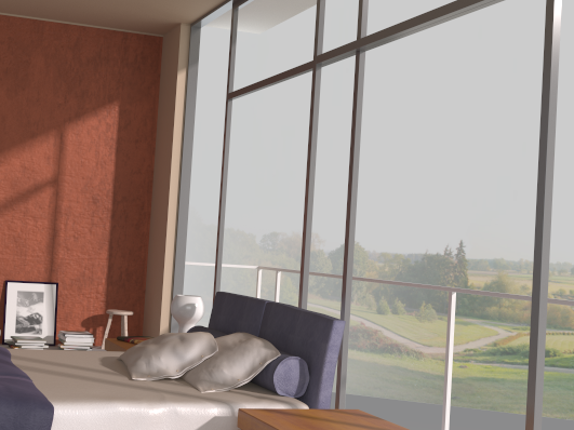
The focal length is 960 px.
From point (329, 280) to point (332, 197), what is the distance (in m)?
2.18

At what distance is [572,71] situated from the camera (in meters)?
23.8

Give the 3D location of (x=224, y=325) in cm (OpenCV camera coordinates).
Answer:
(-37, 65, 565)

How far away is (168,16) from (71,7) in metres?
0.81

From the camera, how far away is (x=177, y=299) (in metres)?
6.09

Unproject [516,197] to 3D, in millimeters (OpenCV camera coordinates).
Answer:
(5615, -443, 23972)

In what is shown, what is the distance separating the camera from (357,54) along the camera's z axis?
17.7 ft

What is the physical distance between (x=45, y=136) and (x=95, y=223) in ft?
2.92

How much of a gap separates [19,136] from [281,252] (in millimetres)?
17523

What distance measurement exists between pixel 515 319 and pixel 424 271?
2463 mm

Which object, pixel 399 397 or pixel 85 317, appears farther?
pixel 399 397

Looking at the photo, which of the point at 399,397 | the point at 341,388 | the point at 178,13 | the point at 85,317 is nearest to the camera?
the point at 341,388

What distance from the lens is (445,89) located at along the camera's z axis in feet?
80.7

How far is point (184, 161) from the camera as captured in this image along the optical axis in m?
8.26

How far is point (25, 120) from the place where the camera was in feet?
27.3

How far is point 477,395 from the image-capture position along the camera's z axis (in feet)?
78.7

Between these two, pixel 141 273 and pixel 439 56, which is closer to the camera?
pixel 141 273

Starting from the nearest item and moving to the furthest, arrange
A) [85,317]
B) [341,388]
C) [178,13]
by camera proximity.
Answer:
[341,388]
[178,13]
[85,317]

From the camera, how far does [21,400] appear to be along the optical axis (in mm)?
3768

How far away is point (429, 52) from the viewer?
81.2 ft

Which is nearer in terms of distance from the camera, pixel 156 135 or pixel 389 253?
pixel 156 135

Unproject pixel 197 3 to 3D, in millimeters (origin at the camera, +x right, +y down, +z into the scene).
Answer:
(-717, -1689, 7602)

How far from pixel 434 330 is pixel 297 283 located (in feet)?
12.2
